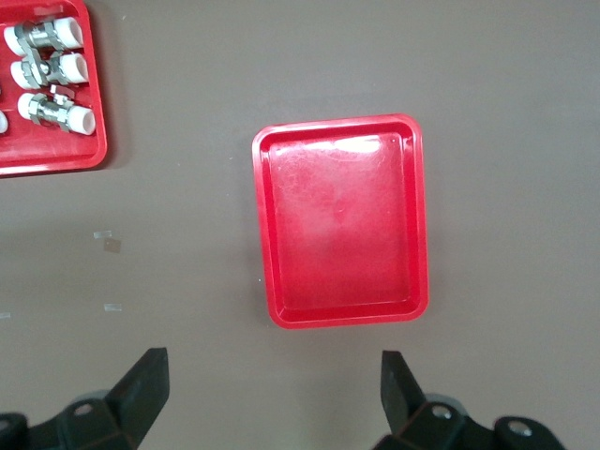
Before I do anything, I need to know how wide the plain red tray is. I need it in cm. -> ~26.6 cm
